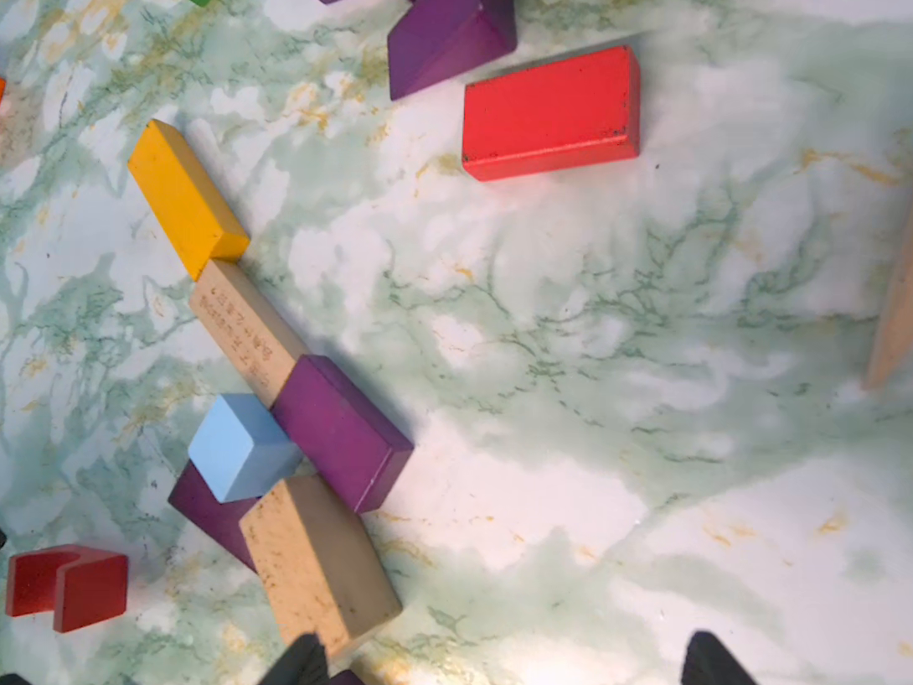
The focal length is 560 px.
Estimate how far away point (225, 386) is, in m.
0.263
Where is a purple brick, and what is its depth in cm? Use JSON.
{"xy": [455, 28], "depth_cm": 19.9}
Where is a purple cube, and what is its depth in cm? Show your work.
Pixel: (327, 416)
Edges: (287, 380), (391, 486)
Span in the image = sqrt((391 - 287)^2 + (486 - 380)^2) = 148 px
Real span: about 6.0 cm
Distance from the camera = focal length * real span / span in the image = 560 * 6.0 / 148 = 22.7 cm
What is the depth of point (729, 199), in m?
0.171
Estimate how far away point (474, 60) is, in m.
0.213
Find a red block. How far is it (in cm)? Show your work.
Pixel: (555, 116)
Edges: (463, 128), (639, 99)
Span in the image = sqrt((639 - 463)^2 + (128 - 99)^2) = 178 px
Real span: about 6.0 cm
Distance from the camera = focal length * real span / span in the image = 560 * 6.0 / 178 = 18.9 cm
